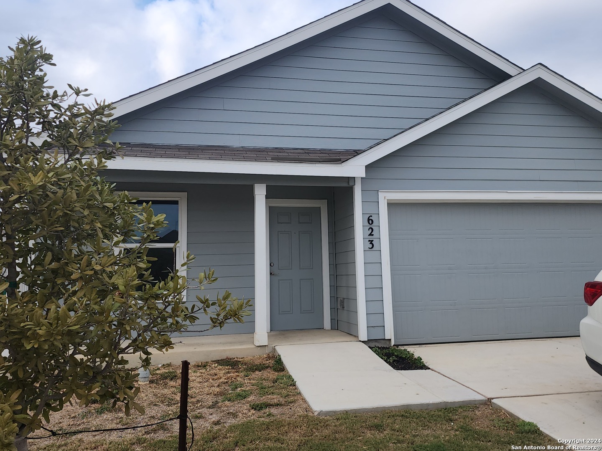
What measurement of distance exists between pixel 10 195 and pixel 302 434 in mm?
2699

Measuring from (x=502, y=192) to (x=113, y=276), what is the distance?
6424mm

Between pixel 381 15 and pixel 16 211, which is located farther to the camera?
pixel 381 15

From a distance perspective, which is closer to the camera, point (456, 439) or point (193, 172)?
point (456, 439)

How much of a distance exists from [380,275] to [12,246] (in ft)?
17.2

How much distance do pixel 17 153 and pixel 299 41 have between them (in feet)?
21.2

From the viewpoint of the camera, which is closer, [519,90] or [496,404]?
[496,404]

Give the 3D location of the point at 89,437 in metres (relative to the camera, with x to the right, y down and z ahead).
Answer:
(-1.69, 1.69, 3.67)

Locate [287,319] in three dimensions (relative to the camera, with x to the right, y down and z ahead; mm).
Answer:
(-228, 1579, 7695)

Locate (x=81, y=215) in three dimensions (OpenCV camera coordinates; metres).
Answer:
(-1.08, -0.05, 2.26)

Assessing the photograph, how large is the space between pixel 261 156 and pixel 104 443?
4273mm

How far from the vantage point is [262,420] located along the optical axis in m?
3.96

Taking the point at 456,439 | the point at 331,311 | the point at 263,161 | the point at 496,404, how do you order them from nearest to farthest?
the point at 456,439
the point at 496,404
the point at 263,161
the point at 331,311

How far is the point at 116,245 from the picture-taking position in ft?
7.61

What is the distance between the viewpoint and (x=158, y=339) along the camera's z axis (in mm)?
2225

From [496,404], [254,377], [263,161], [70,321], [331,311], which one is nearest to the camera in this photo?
[70,321]

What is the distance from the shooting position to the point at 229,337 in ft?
23.5

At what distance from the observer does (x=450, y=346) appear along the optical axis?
6750mm

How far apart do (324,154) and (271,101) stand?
1460 millimetres

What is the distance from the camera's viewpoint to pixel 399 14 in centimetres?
837

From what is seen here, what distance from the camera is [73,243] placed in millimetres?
2281

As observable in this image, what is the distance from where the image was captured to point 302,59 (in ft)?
26.7

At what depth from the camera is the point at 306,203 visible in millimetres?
7957
